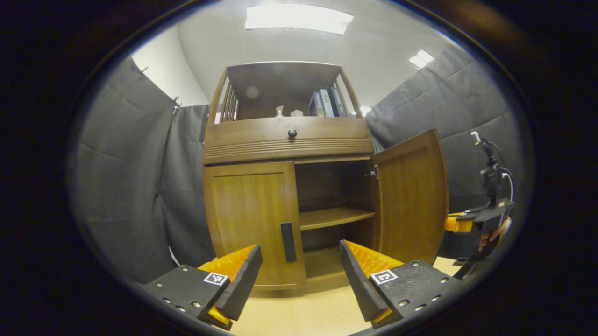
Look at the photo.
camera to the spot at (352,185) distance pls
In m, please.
It's about 0.644 m away.
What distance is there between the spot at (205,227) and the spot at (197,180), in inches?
Straight line: 14.5 in.
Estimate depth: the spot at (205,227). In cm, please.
81.5 cm.
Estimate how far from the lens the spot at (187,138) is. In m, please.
Estimated at 0.890 m.
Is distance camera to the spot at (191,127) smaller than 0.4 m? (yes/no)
no
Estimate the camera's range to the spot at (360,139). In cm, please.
About 49.5 cm from the camera.
